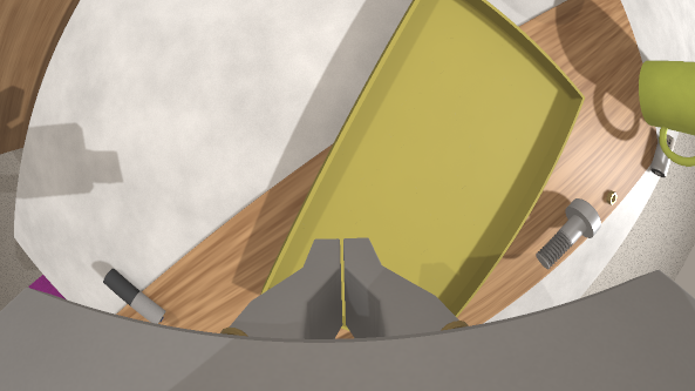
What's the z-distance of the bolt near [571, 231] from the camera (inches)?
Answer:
7.5 inches
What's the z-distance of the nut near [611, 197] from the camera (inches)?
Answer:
8.2 inches
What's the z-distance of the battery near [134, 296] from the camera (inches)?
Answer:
7.5 inches
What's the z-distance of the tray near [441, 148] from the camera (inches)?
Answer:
7.3 inches
